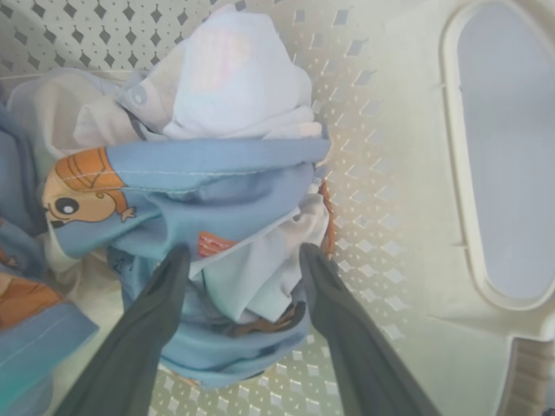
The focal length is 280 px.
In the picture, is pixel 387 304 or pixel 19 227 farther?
pixel 387 304

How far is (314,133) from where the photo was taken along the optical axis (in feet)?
0.331

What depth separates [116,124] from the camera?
0.408 feet

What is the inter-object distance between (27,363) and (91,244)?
0.047m

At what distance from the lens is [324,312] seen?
81mm

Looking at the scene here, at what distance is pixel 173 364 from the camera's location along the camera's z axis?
0.333 ft

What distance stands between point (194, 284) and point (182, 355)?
0.026 meters

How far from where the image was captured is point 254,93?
0.298ft

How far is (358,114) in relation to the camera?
0.130 meters

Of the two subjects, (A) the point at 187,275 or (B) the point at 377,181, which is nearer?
(A) the point at 187,275

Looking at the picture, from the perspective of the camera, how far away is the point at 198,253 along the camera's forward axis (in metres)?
0.092

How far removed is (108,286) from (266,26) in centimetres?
13.1

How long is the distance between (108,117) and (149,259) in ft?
0.229

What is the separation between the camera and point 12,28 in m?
0.106

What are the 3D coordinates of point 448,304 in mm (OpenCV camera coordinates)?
(66, 37, 112)

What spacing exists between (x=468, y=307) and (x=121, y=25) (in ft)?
0.607

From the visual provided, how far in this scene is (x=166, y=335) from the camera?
76 millimetres

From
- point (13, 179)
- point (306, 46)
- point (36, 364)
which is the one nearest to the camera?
point (36, 364)

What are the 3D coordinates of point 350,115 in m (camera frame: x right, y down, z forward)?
(0.033, -0.042, 0.133)

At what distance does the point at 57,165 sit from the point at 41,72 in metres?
0.060

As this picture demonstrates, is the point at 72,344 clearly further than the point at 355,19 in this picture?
No

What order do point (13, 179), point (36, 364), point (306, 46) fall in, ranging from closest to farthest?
point (36, 364)
point (13, 179)
point (306, 46)

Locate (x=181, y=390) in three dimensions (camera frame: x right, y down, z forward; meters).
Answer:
(-0.053, 0.101, 0.147)
